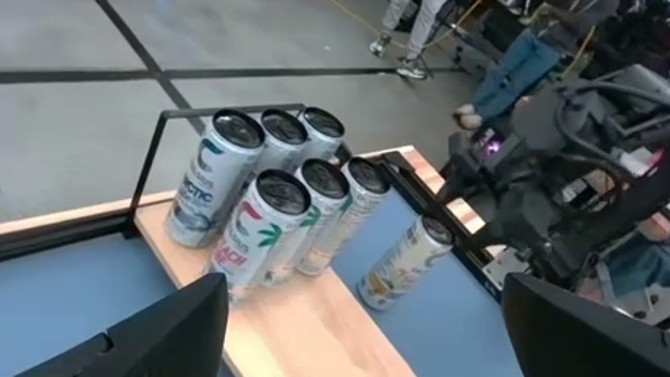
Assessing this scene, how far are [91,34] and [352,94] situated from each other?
1.55 meters

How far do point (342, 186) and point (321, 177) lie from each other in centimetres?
2.2

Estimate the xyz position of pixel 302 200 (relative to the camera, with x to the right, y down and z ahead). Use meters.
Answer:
(-0.029, 0.012, 0.420)

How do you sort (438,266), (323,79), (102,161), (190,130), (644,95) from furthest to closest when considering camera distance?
(323,79) > (190,130) > (102,161) > (438,266) > (644,95)

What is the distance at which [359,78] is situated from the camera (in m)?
3.35

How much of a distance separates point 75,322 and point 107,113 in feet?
5.04

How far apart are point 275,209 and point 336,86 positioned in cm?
271.6

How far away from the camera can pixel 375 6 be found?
4.53 meters

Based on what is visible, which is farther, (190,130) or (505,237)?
(190,130)

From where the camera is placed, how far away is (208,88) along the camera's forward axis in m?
2.26

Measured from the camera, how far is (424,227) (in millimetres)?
580

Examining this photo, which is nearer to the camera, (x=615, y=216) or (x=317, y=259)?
(x=317, y=259)

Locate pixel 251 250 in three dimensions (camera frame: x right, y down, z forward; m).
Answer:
(-0.075, 0.056, 0.419)

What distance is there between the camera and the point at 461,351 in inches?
27.13

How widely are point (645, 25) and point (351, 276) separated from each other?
3624mm

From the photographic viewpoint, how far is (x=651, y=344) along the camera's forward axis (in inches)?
2.76

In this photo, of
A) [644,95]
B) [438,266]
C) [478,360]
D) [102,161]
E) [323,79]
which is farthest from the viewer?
[323,79]

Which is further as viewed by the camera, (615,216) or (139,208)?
(615,216)

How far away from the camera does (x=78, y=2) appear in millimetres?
2208

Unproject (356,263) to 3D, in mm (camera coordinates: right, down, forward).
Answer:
(32, 114, 708)

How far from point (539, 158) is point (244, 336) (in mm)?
364

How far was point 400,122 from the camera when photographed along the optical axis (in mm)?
3166

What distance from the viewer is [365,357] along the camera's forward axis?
1.765ft
